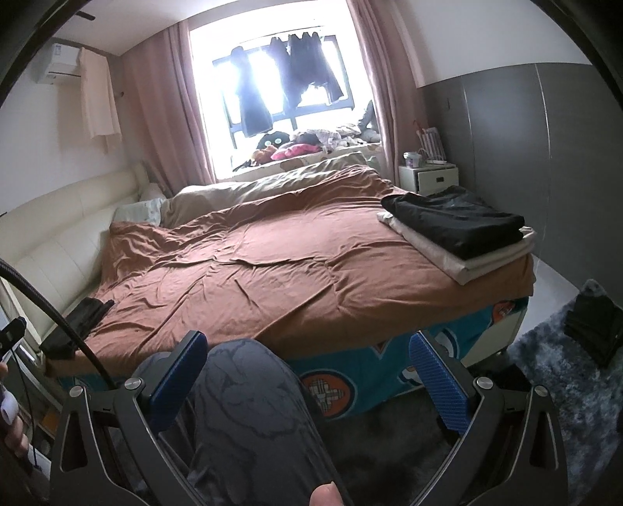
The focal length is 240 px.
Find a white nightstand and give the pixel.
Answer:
(428, 176)

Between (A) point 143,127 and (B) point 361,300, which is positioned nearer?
(B) point 361,300

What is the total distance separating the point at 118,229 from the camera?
2.773 feet

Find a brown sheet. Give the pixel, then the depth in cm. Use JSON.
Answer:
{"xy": [253, 272], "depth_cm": 52.8}

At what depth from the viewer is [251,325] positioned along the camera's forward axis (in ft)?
1.23

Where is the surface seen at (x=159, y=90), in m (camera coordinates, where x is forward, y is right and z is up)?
(1.169, -1.045, 1.203)

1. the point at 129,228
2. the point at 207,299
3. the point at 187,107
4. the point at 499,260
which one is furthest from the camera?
the point at 187,107

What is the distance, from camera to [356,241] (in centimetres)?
55.3

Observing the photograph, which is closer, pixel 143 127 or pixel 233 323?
pixel 233 323

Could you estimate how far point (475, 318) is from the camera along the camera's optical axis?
372 millimetres

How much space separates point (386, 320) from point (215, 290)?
342 millimetres

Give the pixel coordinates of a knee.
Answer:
[249,401]

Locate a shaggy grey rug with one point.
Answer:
(561, 389)

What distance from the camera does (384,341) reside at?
0.37 meters

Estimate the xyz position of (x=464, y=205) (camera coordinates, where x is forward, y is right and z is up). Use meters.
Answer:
(0.446, 0.340, 0.122)

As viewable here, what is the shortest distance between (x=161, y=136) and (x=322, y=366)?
5.775ft

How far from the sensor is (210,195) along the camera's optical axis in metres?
1.10

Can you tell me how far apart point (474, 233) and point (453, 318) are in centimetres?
14.4

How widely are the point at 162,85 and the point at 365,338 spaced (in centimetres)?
192.7

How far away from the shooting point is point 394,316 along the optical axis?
35.0 cm

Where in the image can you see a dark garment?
(80, 323)

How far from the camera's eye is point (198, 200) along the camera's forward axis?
3.628ft
